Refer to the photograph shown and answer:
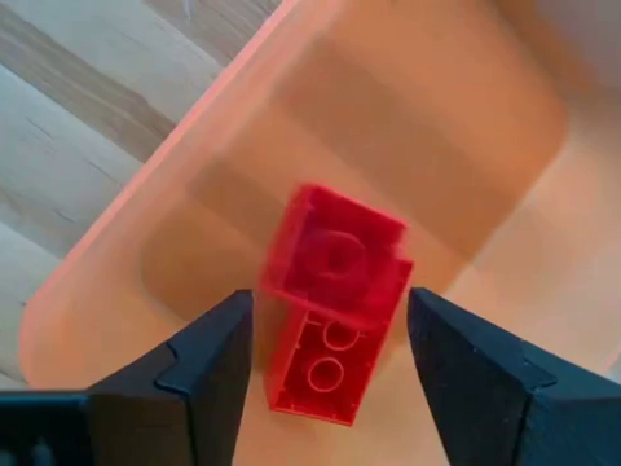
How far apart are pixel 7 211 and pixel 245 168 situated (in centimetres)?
8.2

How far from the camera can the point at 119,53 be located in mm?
139

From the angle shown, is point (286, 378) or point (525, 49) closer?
point (286, 378)

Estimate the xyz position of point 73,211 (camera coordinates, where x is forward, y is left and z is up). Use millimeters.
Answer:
(142, 83, 7)

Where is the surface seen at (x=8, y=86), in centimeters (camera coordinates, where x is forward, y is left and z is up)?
(13.2, 9.9, 4.8)

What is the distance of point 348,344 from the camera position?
0.141 m

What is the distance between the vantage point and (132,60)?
0.459 feet

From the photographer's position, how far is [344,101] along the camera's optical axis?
158mm

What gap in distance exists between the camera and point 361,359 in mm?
145

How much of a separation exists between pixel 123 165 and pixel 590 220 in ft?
0.561

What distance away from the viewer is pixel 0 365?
0.471 ft

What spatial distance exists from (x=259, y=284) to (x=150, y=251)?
0.137 ft

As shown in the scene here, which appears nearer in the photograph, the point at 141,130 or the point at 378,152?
the point at 141,130

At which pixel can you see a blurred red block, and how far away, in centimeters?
(335, 259), 13.0 centimeters

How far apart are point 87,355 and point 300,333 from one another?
80 millimetres

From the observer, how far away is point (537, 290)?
0.189m

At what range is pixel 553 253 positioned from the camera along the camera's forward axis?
0.579ft

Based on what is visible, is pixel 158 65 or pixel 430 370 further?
pixel 158 65
